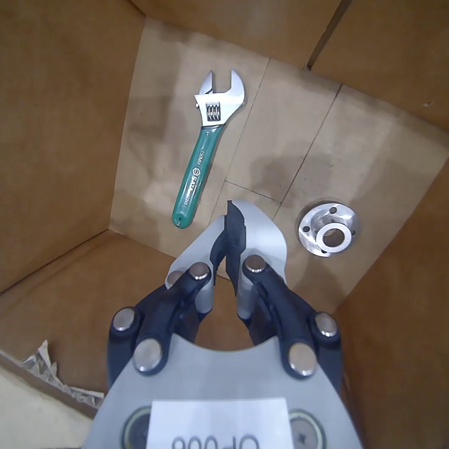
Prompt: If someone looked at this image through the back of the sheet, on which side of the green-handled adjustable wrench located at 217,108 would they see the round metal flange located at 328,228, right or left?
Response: left

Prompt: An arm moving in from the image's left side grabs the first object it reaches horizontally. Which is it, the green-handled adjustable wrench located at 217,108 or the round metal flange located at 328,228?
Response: the green-handled adjustable wrench

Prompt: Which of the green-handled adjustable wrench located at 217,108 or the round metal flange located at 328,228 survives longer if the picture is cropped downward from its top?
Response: the round metal flange

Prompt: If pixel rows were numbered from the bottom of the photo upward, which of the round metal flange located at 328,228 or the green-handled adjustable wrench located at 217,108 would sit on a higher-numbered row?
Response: the green-handled adjustable wrench

